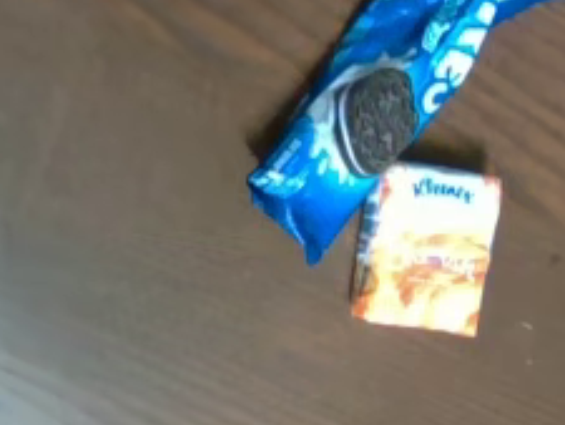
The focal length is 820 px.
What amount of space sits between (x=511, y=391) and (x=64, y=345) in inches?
8.82

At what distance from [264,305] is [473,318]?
0.093 metres

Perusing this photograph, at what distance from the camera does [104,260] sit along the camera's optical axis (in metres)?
0.364

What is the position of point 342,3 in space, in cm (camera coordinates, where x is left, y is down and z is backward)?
(-2.6, -9.6, -39.0)

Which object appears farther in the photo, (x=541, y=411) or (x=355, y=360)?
(x=541, y=411)

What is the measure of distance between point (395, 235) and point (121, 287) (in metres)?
0.124

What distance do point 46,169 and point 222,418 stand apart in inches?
5.67

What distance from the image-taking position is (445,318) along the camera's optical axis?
1.281 feet

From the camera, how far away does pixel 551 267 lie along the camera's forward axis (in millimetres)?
440

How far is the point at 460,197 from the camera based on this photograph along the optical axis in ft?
1.269

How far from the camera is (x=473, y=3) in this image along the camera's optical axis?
14.35 inches

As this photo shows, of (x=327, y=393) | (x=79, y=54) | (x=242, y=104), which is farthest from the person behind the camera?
(x=327, y=393)

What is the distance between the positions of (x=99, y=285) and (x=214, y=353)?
0.210 ft

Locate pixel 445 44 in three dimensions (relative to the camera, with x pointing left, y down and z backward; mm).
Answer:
(-66, -71, -366)

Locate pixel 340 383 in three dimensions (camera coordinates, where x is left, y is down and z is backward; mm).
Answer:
(-25, 82, -409)

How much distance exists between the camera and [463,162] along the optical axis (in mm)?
418

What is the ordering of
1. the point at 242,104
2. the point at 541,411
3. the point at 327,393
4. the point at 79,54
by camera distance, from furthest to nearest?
1. the point at 541,411
2. the point at 327,393
3. the point at 242,104
4. the point at 79,54

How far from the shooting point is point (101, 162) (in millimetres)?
360

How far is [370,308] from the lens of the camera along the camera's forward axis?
38.3cm

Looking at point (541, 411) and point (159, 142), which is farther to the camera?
point (541, 411)

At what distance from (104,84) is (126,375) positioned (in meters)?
0.134

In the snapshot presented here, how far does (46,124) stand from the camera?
0.349 meters

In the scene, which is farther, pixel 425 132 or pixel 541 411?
pixel 541 411
